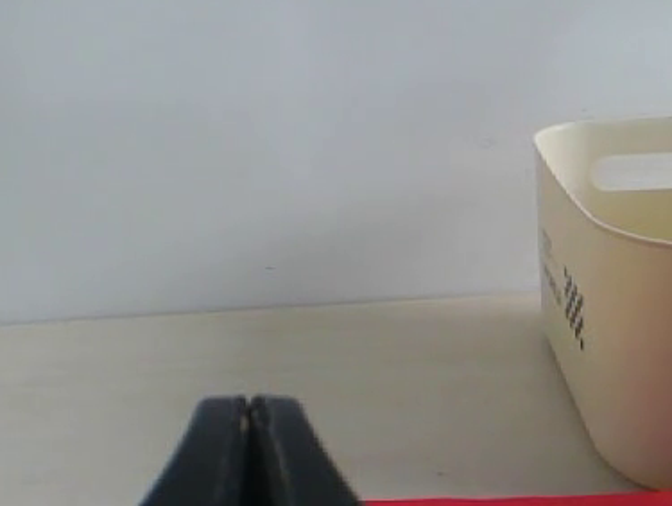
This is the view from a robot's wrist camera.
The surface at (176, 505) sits 3.4 in from the camera.
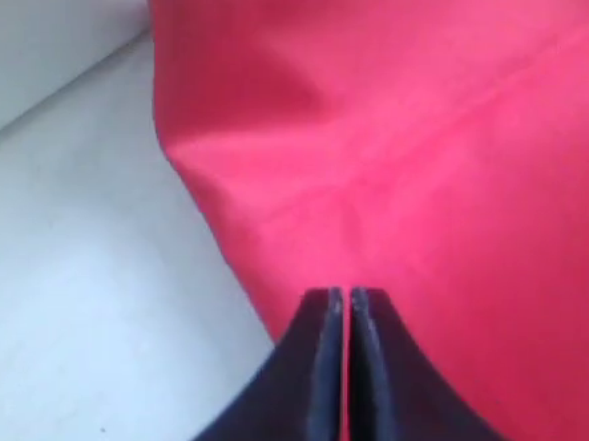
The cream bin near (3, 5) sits 8.8 in from the camera.
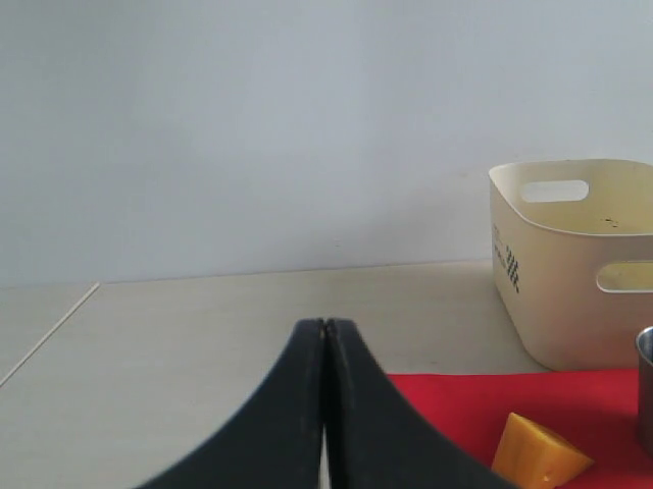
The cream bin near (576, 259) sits 16.0 in from the camera.
